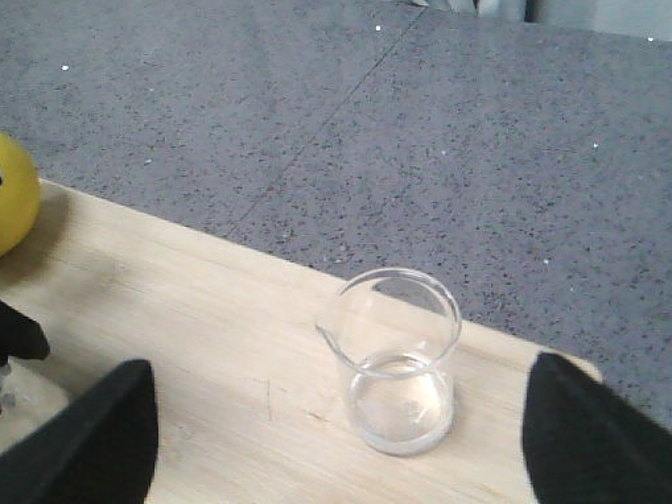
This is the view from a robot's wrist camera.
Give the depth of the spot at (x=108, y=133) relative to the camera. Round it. 48 cm.
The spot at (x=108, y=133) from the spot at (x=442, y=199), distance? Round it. 25 cm.
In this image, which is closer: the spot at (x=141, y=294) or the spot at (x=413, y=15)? The spot at (x=141, y=294).
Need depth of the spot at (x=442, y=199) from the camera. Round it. 39 cm.
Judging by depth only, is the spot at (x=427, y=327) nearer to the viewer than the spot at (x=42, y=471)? No.
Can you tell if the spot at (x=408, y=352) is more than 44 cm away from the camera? No.
